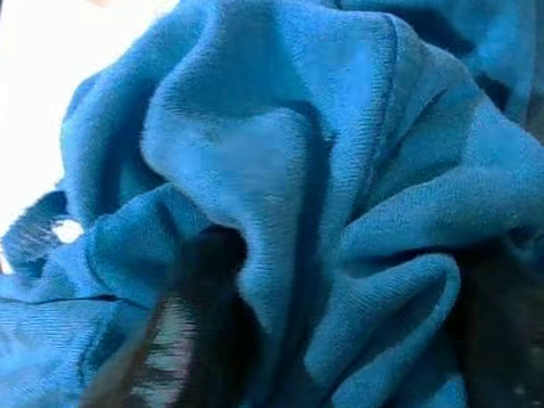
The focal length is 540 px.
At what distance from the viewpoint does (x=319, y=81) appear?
9.1 cm

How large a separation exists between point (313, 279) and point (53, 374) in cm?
5.8

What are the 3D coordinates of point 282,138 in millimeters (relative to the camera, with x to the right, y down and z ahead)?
(2, -10, 87)

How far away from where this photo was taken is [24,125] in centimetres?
25.3

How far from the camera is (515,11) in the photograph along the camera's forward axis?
11.3 centimetres

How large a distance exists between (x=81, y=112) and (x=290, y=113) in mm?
42

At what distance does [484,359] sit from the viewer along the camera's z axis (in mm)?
72

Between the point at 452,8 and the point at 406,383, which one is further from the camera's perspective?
the point at 452,8

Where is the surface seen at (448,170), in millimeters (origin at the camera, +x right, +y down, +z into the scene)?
(29, -5, 87)

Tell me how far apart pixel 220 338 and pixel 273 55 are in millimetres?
49

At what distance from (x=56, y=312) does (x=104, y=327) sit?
0.053 feet

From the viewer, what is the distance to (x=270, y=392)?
8.4 centimetres

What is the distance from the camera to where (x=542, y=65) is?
122mm

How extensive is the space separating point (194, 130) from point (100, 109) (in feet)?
0.079

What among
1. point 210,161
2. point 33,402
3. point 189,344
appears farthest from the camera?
point 33,402

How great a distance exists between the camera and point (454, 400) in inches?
3.06

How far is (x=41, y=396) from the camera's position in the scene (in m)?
0.107

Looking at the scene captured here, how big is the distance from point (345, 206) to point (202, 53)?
0.113 ft

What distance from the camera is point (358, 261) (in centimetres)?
8.1

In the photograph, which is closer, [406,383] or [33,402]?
[406,383]

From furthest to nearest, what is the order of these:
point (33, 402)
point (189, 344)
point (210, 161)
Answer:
1. point (33, 402)
2. point (210, 161)
3. point (189, 344)

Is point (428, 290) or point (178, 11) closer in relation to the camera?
point (428, 290)

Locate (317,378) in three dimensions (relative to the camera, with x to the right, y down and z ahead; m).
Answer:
(0.007, 0.026, 0.079)
